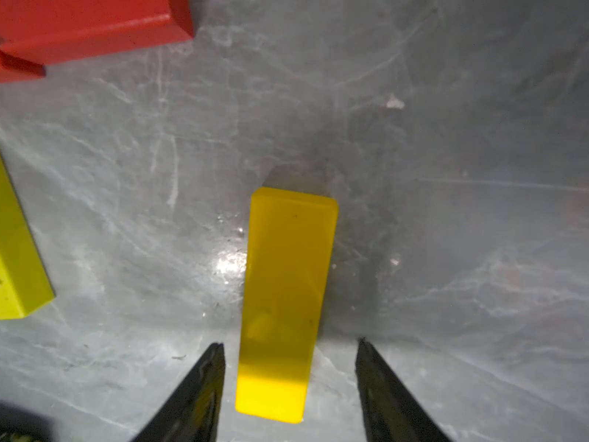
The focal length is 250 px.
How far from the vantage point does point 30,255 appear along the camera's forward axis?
10.4 centimetres

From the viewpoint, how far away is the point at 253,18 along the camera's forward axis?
81 millimetres

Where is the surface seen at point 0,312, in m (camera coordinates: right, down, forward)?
(-0.128, 0.037, 0.101)

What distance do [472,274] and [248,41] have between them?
11.7 centimetres

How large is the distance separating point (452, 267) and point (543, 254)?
0.032m

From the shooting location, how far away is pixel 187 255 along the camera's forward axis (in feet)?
0.347

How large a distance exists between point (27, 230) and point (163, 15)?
10.6 centimetres

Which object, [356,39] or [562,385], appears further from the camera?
[562,385]

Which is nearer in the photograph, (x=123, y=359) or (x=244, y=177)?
(x=244, y=177)

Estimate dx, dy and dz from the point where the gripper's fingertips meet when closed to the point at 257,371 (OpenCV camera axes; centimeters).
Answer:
(-1.0, 0.7, 0.3)

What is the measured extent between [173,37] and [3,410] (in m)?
0.214

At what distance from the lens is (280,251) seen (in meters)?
0.085

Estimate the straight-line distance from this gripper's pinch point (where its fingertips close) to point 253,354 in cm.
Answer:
1.1

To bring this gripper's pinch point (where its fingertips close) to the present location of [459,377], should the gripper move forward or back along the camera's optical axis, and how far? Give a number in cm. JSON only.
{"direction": "forward", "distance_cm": 2.0}

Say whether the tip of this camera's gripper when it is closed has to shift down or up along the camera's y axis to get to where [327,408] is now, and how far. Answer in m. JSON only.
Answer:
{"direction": "down", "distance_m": 0.037}

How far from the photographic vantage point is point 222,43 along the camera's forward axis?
83 millimetres

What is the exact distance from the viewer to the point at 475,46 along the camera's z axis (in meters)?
0.081

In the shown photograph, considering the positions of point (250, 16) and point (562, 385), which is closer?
point (250, 16)

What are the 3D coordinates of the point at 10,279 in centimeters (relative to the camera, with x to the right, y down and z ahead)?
(-11.9, 2.3, 9.7)

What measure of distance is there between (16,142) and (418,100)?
15.7 cm

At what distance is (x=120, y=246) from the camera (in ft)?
0.348

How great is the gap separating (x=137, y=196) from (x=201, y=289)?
0.152ft

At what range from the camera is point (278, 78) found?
0.282 feet

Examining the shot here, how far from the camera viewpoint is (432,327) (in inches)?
4.32

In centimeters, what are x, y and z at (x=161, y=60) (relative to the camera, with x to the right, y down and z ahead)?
(-4.8, -5.3, 8.5)
